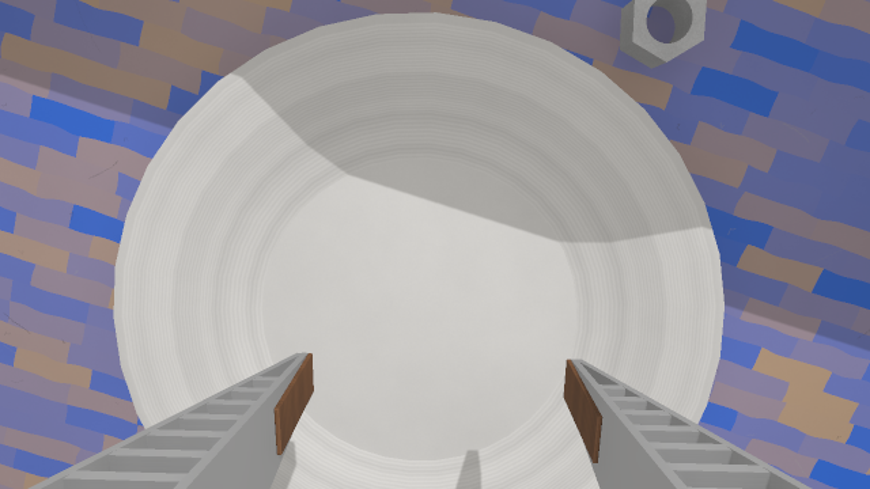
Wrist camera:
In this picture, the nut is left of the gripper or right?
right
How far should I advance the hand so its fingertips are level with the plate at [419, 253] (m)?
0.064
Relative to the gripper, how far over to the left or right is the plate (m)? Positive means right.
-0.009
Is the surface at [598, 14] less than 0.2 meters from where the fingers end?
yes
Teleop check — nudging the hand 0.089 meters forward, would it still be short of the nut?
no
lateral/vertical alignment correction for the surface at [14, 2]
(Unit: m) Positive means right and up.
(-0.167, 0.120)
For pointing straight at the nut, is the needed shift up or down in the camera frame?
up
